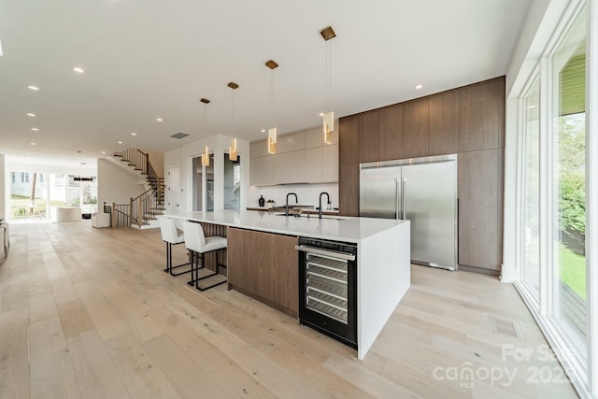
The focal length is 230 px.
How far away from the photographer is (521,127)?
2818 millimetres

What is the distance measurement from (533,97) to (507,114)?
13.0 inches

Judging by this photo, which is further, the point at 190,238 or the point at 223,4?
the point at 190,238

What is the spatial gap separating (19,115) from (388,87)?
21.9 feet

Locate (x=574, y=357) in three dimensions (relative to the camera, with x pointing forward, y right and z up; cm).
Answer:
(147, 179, -103)

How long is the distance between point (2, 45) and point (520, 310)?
5.83m

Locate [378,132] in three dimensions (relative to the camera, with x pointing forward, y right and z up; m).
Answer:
(4.05, 1.43, 1.21)

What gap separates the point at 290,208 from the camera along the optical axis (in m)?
4.44

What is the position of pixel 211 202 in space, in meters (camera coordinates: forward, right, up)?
(6.03, -2.33, -0.07)

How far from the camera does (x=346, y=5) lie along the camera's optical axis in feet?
6.10

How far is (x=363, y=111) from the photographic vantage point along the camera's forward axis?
4.21 metres

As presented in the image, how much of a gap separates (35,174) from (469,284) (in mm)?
17450

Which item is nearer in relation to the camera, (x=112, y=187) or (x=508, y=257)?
(x=508, y=257)

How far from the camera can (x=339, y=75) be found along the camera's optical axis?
116 inches

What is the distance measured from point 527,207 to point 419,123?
71.0 inches

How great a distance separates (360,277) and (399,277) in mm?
1080

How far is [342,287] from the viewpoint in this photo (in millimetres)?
1738

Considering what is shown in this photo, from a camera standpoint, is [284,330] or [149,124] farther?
[149,124]

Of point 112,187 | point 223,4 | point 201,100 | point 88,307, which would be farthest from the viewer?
point 112,187

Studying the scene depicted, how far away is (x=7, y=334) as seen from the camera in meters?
1.83

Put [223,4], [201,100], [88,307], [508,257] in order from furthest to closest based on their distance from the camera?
[201,100]
[508,257]
[88,307]
[223,4]

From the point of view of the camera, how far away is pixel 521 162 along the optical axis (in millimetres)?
2801

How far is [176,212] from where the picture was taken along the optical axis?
7.44 meters
